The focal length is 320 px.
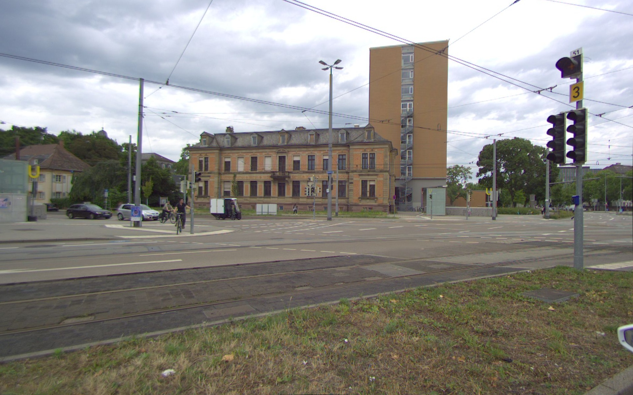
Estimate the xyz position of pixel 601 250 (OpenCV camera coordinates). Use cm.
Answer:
(981, 170, 1127)

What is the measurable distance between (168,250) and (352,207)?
42603 mm

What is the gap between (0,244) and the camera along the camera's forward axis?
437 inches

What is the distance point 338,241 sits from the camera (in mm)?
12814

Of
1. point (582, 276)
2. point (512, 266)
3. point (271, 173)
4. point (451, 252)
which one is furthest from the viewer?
point (271, 173)

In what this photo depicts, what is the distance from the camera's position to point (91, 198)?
5709cm

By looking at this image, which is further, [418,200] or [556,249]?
[418,200]

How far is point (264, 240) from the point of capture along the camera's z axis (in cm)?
1279

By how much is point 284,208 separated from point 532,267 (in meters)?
43.8

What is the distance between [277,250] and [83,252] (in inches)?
221

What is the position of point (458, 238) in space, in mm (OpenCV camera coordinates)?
(6254, 1651, 14595)

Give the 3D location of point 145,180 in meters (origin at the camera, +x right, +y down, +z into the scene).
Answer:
(-26.51, -2.81, 49.62)

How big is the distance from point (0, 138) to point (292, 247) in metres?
93.6

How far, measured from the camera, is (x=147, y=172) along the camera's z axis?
60306 mm

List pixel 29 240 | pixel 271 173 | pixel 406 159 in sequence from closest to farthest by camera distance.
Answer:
pixel 29 240 → pixel 271 173 → pixel 406 159

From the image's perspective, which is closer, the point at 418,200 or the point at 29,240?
the point at 29,240

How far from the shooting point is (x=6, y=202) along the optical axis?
69.8ft

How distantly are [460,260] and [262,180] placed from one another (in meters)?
49.8

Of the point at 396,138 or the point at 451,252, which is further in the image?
the point at 396,138

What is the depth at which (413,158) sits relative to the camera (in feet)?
249

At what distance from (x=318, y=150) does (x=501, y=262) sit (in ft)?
153

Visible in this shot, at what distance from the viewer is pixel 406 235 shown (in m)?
15.4

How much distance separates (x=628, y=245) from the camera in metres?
12.7
